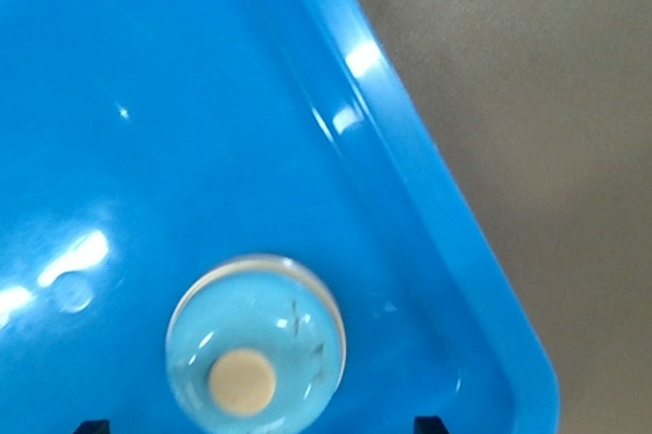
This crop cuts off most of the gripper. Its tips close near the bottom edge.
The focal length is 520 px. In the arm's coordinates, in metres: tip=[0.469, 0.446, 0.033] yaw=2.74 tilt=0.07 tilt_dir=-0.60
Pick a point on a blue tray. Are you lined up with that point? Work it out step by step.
Blue tray: pixel (173, 88)
Spot straight below the gripper: (261, 427)
Gap right in the image: about -0.035 m
Gap up in the image: about 0.112 m
Image right, in the arm's axes = (cos(yaw), sin(yaw)) = (cos(2.74), sin(2.74)) = (-0.920, 0.391)
Image up, in the arm's axes = (-sin(yaw), cos(yaw)) = (-0.391, -0.920)
Move = gap right * image right + gap up * image up = -0.035 * (-0.920, 0.391) + 0.112 * (-0.391, -0.920) = (-0.012, -0.117) m
Target = tip + move = (0.469, 0.446) + (-0.012, -0.117) = (0.457, 0.329) m
Length of the move = sqrt((-0.012)^2 + (-0.117)^2) = 0.118 m
Lined up (within 0.02 m)? 0.118 >= 0.02, so no
